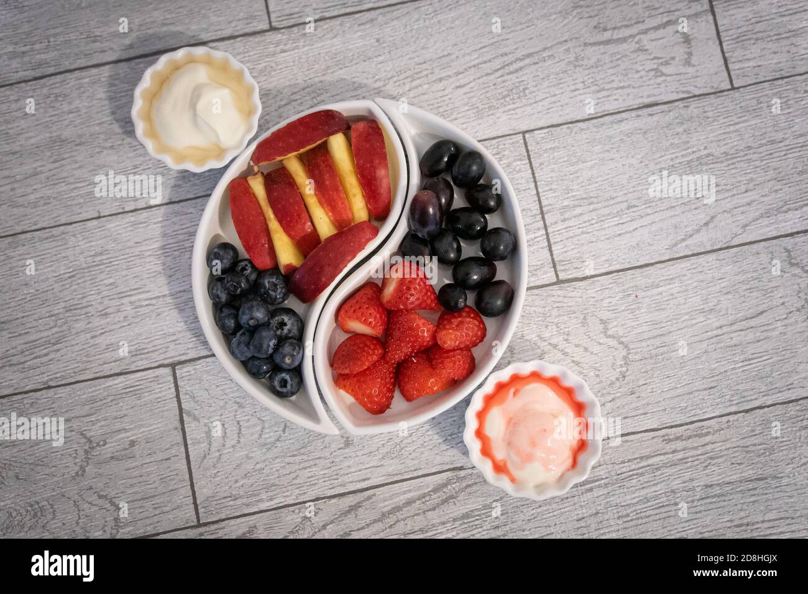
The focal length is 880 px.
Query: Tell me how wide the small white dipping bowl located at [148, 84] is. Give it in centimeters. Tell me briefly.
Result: The estimated width of the small white dipping bowl located at [148, 84] is 8 cm.
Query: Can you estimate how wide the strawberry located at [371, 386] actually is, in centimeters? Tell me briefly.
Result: The real-world width of the strawberry located at [371, 386] is close to 4 cm.
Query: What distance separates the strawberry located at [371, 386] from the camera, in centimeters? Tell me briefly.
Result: Along the camera's viewing axis, the strawberry located at [371, 386] is 54 cm out.
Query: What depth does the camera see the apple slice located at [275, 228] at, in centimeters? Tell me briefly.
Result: The camera is separated from the apple slice located at [275, 228] by 55 cm.
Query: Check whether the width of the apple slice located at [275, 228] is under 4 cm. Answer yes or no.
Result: Yes.
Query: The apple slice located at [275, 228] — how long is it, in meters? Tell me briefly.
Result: The longest side of the apple slice located at [275, 228] is approximately 0.06 m.
